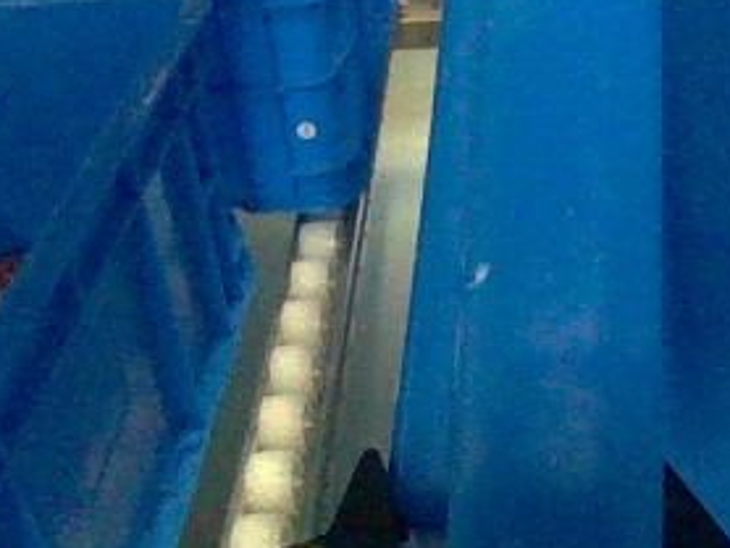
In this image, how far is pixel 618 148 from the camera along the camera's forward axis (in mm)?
82

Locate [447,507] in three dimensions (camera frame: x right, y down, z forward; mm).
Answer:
(6, 18, 81)

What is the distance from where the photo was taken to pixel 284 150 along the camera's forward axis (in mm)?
596

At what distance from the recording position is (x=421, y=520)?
0.086 m

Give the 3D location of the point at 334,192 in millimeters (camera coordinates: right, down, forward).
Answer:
(-17, -48, 614)

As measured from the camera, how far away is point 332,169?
60.7 cm

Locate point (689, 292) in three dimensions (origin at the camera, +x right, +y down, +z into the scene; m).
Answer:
(0.080, 0.004, 0.259)

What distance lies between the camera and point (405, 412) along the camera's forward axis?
0.275 feet

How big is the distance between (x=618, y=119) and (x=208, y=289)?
16.82 inches

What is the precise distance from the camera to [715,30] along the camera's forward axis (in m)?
0.270

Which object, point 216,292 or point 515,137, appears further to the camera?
point 216,292

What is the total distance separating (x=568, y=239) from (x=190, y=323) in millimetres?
411

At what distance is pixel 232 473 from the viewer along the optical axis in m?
0.494

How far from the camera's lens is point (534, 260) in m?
0.080

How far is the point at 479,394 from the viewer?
79 mm

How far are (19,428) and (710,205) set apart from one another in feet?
0.651
